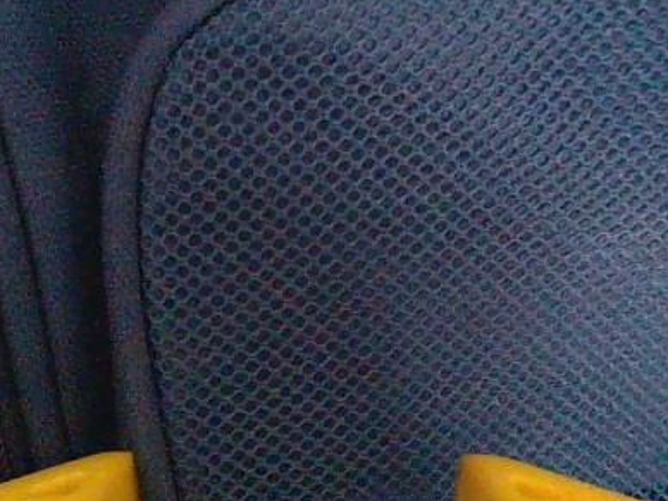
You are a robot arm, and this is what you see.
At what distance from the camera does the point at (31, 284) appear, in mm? 93 mm.
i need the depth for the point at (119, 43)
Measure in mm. Maybe 94 mm.
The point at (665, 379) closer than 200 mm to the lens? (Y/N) Y
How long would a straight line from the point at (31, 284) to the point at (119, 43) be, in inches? Looks like 1.4 in.
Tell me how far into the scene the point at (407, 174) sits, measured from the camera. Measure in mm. 98 mm.
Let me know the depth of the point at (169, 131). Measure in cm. 8.8 cm from the camera.
